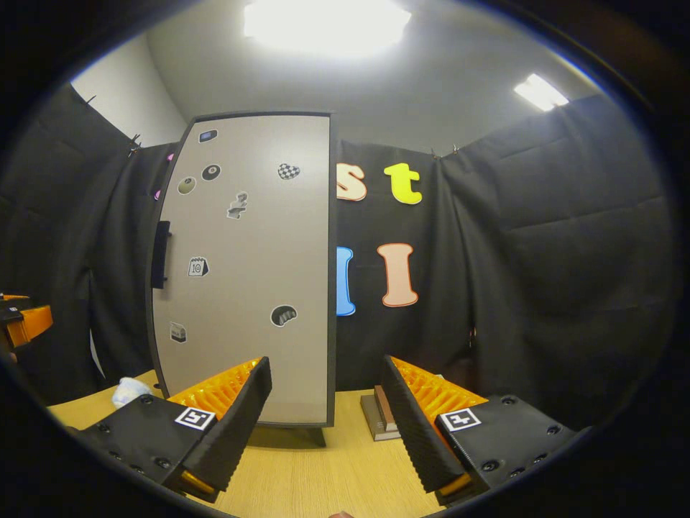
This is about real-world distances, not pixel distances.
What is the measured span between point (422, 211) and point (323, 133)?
2.561 ft

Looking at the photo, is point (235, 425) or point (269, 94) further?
point (269, 94)

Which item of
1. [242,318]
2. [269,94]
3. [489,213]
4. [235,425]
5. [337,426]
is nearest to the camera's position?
[235,425]

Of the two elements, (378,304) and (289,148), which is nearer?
(289,148)

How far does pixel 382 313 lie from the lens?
102.3 cm

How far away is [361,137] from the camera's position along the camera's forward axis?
6.104 feet

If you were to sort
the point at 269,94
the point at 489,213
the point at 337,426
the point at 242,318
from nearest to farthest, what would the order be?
the point at 242,318 → the point at 337,426 → the point at 489,213 → the point at 269,94

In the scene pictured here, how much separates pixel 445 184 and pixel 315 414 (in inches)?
45.85

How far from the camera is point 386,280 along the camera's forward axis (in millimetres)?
1045

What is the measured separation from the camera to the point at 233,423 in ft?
0.218

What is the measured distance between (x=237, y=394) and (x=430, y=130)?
2.477 meters

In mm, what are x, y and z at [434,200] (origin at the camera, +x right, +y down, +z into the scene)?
(460, -338, 1074)

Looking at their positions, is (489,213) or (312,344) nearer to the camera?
(312,344)

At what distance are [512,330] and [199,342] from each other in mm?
912

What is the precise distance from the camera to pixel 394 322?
1.017 meters

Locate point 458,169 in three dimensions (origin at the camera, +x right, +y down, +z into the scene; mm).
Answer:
(560, -492, 940)

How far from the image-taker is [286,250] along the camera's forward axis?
0.398m

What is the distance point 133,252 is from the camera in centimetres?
72.6

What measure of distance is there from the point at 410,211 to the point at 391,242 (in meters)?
0.205

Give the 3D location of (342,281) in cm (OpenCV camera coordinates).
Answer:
(-1.0, 11.3, 100.1)

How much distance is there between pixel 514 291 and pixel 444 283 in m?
0.331

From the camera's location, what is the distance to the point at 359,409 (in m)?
0.614

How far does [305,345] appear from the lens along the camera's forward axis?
0.379m
